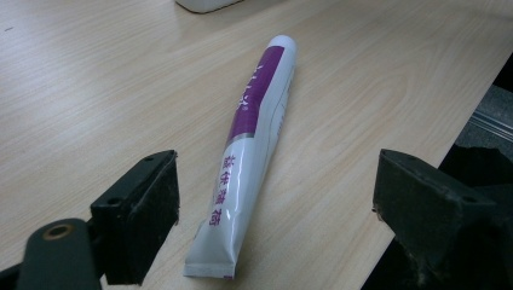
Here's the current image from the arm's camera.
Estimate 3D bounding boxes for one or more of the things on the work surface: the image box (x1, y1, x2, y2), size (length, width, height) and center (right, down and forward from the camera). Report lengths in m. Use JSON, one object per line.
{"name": "white and purple tube", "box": [184, 35, 296, 279], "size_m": [0.181, 0.028, 0.030], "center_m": [0.000, -0.009, 0.173]}

